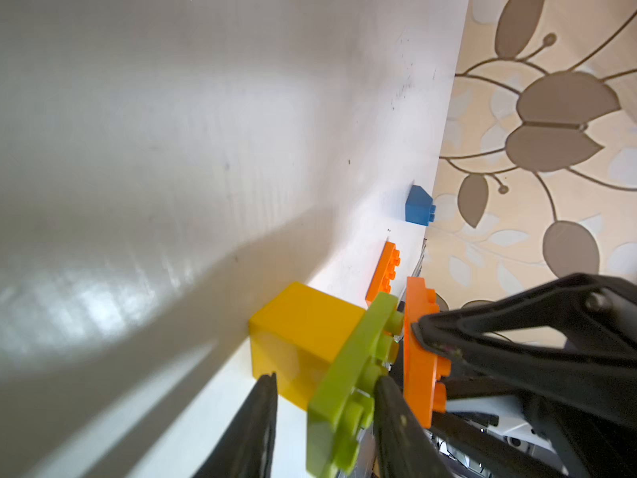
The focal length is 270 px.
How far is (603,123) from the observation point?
0.415 m

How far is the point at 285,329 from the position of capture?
0.334ft

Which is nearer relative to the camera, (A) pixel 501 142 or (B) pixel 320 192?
(B) pixel 320 192

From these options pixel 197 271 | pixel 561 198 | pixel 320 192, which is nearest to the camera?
pixel 197 271

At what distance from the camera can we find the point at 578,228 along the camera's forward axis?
18.94 inches

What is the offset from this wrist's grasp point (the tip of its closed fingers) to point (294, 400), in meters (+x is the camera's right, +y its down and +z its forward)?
(-0.012, 0.011, 0.013)

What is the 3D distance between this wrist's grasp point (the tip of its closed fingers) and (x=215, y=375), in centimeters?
4.0

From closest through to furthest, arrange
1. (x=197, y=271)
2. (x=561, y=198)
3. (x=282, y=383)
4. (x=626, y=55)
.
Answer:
(x=197, y=271), (x=282, y=383), (x=626, y=55), (x=561, y=198)

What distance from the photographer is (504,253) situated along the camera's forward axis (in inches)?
22.16

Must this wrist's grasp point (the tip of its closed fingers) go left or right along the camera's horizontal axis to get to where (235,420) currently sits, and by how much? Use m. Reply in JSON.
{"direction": "left", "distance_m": 0.025}

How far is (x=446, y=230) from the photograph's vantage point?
23.82 inches

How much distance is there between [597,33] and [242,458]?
25.06 inches

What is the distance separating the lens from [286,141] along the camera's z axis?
9.7 centimetres

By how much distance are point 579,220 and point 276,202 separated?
0.624 meters

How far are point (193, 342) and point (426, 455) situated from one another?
0.070 metres

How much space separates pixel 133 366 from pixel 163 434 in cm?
2.9

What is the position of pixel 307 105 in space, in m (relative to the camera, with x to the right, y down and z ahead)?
(-0.004, -0.048, 0.102)

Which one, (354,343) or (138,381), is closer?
(138,381)

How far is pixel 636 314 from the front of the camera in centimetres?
9.5

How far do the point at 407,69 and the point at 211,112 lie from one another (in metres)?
0.189

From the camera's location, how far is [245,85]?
7.5 centimetres

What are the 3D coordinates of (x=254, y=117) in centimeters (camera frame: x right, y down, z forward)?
(-1.9, -3.5, 8.1)

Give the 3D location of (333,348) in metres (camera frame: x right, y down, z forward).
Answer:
(0.005, 0.037, 0.096)

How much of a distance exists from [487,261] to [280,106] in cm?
64.0

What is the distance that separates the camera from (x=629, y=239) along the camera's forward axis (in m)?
0.451

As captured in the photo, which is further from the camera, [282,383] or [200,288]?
[282,383]

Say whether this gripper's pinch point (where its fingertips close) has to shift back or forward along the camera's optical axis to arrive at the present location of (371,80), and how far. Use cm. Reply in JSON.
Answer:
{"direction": "forward", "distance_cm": 5.4}
